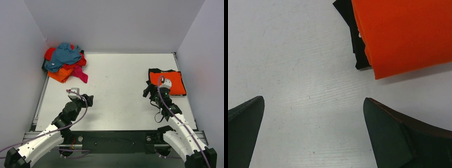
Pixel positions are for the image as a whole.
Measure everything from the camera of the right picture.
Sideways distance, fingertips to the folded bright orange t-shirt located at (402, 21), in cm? Close to 10.7 cm to the right.
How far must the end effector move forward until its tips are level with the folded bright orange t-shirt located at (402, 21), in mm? Roughly 102 mm ahead of the tips.
